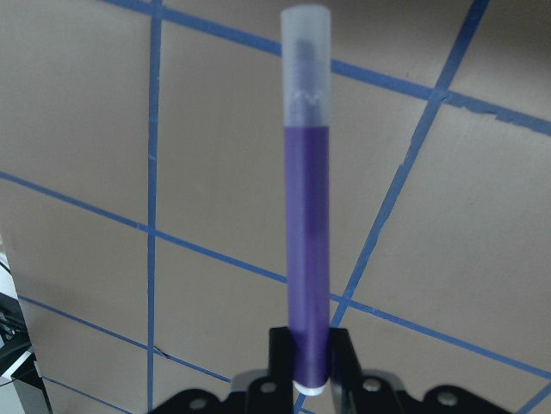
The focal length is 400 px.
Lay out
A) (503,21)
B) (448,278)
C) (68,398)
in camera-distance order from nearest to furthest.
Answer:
1. (503,21)
2. (448,278)
3. (68,398)

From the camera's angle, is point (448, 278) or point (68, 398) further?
point (68, 398)

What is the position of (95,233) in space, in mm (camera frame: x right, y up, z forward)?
(-233, -31, 509)

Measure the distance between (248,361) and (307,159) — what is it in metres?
0.498

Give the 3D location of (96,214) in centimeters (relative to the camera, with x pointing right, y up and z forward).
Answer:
(-22.2, -0.7, 49.0)

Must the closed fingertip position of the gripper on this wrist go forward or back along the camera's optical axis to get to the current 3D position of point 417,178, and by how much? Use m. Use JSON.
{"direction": "forward", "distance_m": 0.188}

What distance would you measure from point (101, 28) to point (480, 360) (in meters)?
0.511

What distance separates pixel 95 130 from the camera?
420 millimetres

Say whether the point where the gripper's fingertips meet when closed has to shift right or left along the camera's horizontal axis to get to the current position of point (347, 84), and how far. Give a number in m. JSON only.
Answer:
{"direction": "right", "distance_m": 0.044}

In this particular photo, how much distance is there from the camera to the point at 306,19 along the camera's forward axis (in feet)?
0.387

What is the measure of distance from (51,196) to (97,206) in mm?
68

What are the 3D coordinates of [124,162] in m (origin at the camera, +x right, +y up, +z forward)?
(-0.166, 0.050, 0.433)

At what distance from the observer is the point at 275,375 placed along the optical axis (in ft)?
0.394

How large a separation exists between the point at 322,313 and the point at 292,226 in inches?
1.30

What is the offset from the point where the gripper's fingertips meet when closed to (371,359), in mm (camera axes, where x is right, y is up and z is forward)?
(102, -126, 328)

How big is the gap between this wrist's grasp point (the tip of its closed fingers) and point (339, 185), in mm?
231

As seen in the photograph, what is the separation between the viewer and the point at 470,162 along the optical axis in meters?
0.327

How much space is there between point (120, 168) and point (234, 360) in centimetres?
31.3

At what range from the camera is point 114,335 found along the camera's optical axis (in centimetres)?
62.8

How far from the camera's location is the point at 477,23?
27.5cm

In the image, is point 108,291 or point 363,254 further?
point 108,291

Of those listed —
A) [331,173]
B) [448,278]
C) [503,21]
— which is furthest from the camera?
[448,278]

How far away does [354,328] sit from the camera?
1.535ft

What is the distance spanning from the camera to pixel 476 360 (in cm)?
44.0

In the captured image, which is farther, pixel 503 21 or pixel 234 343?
pixel 234 343

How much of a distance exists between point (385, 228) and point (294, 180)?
274 millimetres

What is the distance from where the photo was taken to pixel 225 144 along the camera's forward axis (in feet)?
1.262
